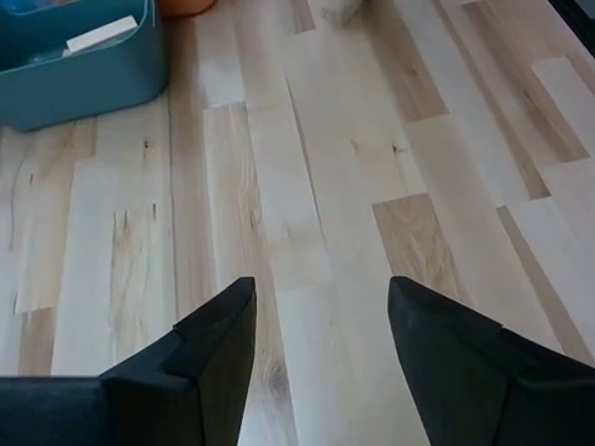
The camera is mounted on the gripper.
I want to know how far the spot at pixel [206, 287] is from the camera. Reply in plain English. Close to 313mm.
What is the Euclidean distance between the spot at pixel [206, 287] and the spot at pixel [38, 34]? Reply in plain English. Just about 377mm.
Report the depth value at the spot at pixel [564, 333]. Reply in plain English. About 269mm from the camera.
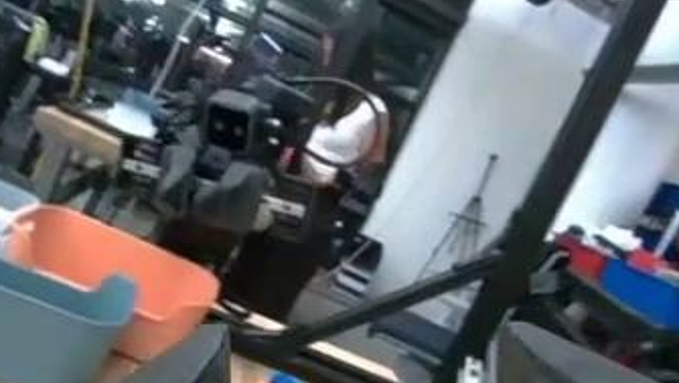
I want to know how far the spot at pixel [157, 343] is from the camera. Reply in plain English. Close to 605mm.
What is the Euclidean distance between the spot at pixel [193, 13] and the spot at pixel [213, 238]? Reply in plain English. Just about 3737mm.
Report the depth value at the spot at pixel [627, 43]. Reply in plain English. About 772mm from the camera.
